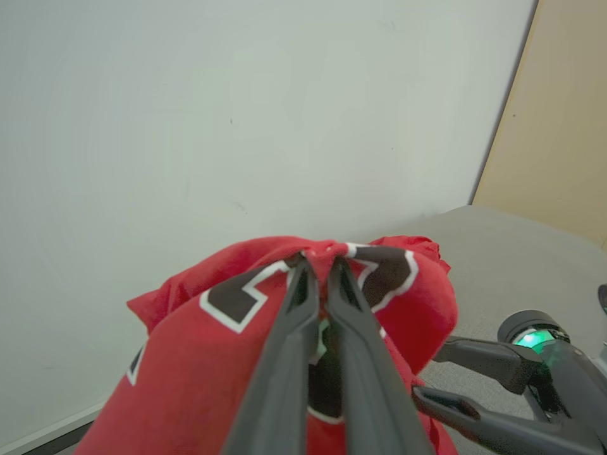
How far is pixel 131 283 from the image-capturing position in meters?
0.539

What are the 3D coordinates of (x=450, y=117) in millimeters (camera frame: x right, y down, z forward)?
(537, -404, 1118)

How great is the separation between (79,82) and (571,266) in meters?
1.044

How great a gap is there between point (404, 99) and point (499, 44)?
2.196 feet

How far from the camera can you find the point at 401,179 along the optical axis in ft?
3.378

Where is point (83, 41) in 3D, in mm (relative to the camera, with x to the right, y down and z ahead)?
(-278, -236, 395)

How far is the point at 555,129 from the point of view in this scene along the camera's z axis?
1.038 meters

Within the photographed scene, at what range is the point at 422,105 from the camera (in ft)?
3.150

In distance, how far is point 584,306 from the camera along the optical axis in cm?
56.7

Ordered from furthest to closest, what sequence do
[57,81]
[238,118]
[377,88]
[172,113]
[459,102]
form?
[459,102] → [377,88] → [238,118] → [172,113] → [57,81]

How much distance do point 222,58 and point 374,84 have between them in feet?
1.350

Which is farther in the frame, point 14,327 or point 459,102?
point 459,102

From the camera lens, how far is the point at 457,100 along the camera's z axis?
1101mm

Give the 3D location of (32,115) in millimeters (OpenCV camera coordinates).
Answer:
(-335, -138, 384)

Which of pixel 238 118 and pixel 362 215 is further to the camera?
pixel 362 215

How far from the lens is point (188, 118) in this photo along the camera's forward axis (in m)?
0.516

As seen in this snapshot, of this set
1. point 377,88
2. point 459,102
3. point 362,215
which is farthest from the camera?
point 459,102

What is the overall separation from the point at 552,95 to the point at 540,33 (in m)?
0.257

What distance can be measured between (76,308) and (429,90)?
1041 millimetres

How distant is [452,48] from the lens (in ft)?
3.152

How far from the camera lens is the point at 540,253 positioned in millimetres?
776

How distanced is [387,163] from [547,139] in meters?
0.630
